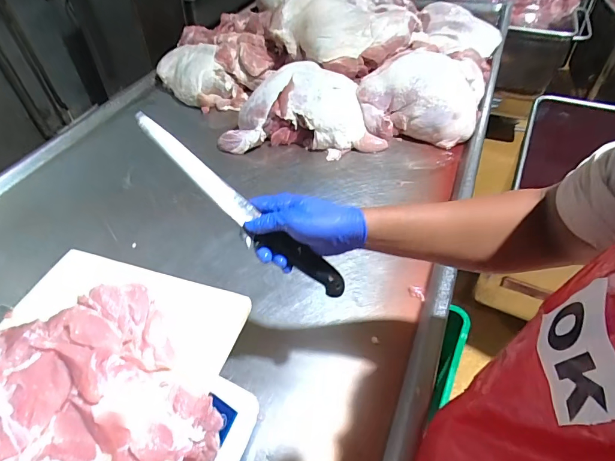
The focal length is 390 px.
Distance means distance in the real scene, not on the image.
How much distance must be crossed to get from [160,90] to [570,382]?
1376mm

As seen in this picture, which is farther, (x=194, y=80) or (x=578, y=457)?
(x=194, y=80)

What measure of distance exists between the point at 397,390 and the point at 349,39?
3.078ft

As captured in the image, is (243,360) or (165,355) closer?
(165,355)

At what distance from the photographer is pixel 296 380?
0.61 metres

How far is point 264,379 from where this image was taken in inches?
24.46

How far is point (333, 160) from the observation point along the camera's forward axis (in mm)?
1011

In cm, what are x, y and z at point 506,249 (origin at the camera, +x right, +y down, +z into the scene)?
(22.1, 2.2, 42.9)

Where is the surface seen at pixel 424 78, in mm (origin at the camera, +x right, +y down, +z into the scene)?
(306, -399, 1014)

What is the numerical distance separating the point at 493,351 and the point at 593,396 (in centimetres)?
141.3

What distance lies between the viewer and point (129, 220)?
2.804 feet

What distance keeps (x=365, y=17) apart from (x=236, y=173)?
0.67 meters

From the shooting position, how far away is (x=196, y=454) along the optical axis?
0.40 metres

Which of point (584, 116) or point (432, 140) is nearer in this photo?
point (432, 140)

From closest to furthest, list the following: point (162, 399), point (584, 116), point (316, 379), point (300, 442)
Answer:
point (162, 399)
point (300, 442)
point (316, 379)
point (584, 116)

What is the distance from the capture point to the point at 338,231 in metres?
0.42

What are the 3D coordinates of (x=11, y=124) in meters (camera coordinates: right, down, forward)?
(-1.367, -0.492, 1.783)

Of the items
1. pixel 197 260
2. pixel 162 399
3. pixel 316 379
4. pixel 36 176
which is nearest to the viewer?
pixel 162 399

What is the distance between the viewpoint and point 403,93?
1.02 meters

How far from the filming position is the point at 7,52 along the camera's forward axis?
166.4 centimetres

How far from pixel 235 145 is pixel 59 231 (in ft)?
1.53

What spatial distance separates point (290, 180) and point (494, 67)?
0.87 meters

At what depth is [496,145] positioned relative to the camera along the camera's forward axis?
227.6 centimetres
